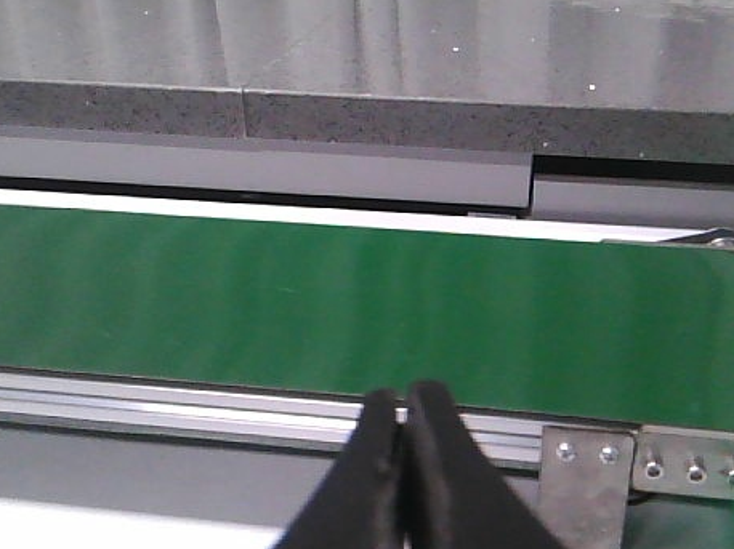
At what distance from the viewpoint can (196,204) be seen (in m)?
0.647

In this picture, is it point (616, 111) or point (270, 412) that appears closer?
point (270, 412)

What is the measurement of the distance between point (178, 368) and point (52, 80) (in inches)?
15.08

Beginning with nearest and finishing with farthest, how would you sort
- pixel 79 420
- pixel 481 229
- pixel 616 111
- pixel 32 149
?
pixel 79 420
pixel 616 111
pixel 481 229
pixel 32 149

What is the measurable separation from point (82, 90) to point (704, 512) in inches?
20.31

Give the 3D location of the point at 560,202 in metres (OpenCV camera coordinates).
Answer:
(0.151, -0.056, 0.609)

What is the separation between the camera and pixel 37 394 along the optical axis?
33.8 cm

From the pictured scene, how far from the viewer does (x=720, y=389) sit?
0.310m

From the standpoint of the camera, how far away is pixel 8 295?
38.4 cm

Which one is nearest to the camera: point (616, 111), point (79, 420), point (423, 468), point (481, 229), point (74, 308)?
point (423, 468)

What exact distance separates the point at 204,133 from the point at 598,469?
42.3cm

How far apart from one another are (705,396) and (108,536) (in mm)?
252

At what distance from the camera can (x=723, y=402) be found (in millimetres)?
303

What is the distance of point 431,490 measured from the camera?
0.086m

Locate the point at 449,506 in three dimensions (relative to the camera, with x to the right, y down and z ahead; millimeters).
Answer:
(8, 24, 82)

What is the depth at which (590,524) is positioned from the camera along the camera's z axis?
1.029 ft

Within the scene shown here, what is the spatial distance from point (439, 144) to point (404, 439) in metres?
0.506

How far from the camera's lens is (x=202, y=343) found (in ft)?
1.132

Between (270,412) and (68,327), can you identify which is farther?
(68,327)

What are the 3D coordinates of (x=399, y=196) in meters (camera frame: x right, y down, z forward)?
(0.026, -0.063, 0.628)

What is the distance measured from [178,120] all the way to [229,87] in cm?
4.9

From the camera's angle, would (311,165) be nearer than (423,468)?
No

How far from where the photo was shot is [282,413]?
320 mm
